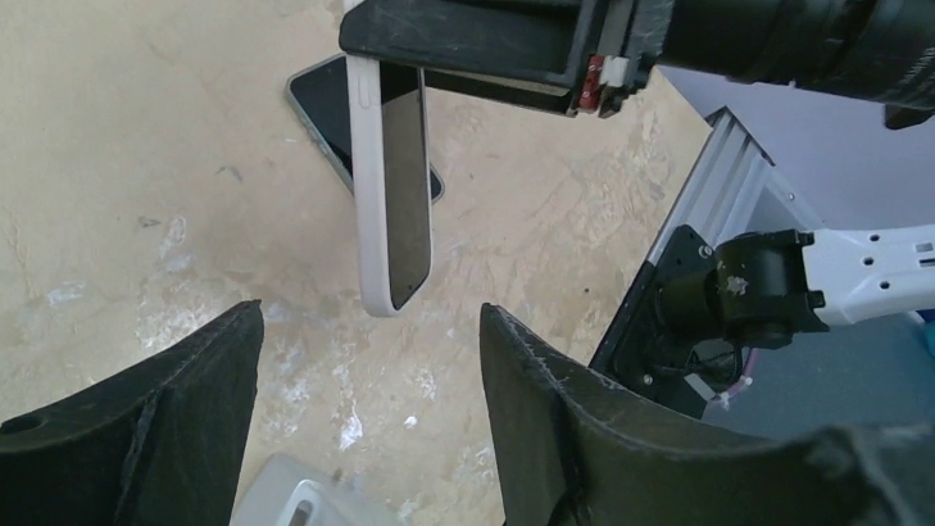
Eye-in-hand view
How far must the end effector move forward until its tips are level with the phone at (385,86)?
Answer: 8.7 cm in the pointing direction.
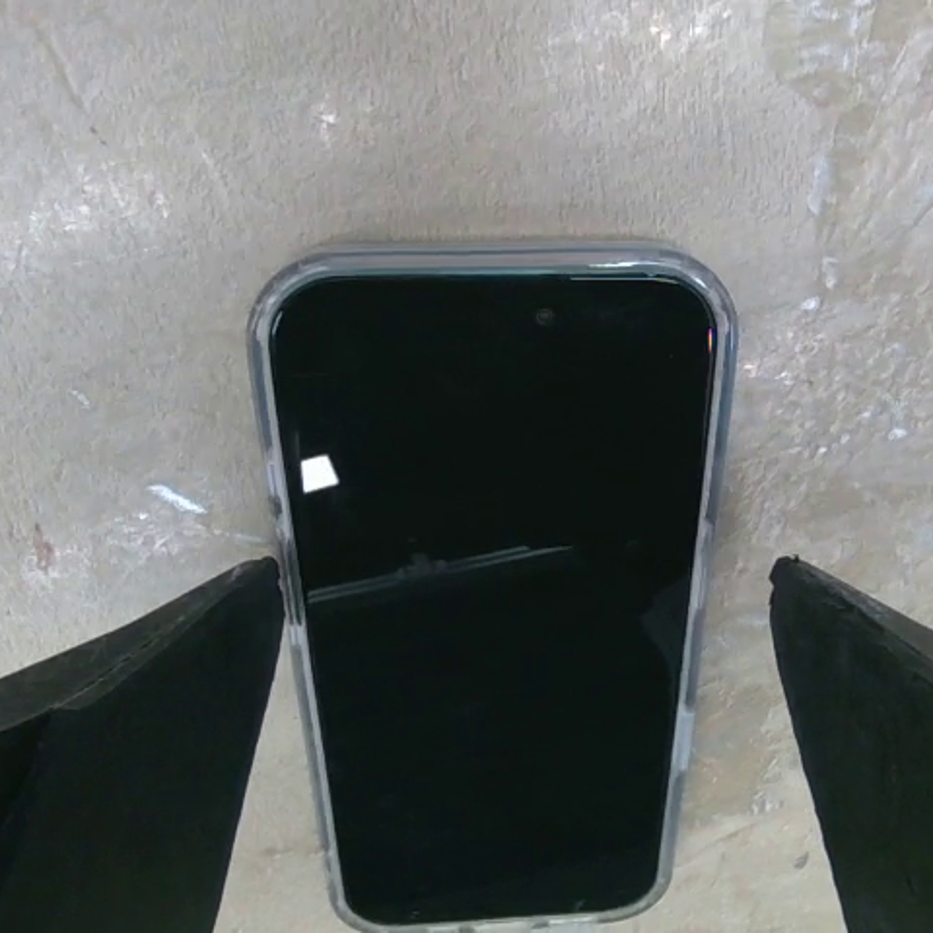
How far must the end effector move forward until its tips are level with the phone case at (611,261)?
Answer: 3.4 cm in the pointing direction.
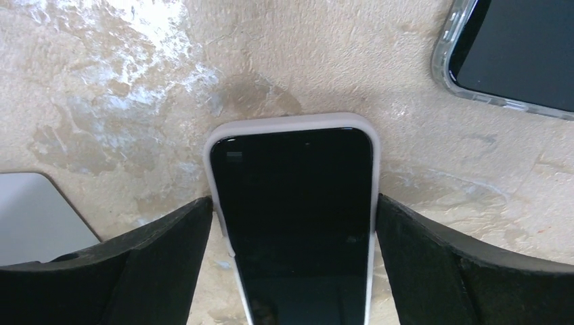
How far must the end effector move forward until its tips are level with the phone case at (459,23)?
Answer: 2.5 cm in the pointing direction.
